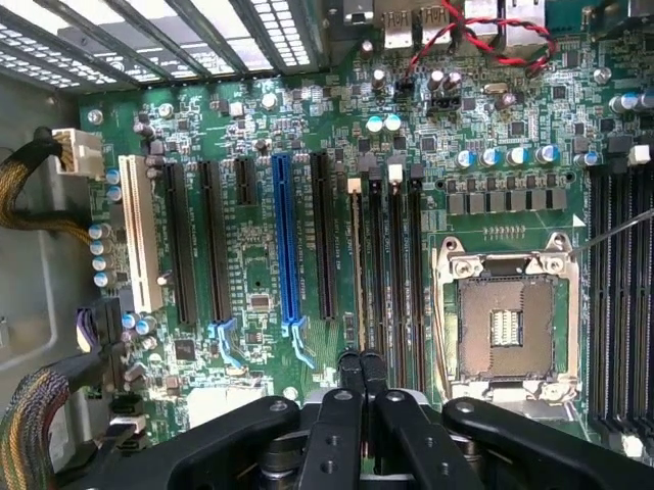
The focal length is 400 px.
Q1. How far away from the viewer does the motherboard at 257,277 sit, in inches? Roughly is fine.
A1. 9 in.

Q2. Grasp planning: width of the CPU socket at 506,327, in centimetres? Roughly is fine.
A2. 8 cm.

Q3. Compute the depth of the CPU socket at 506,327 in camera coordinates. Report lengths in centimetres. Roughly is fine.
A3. 22 cm.

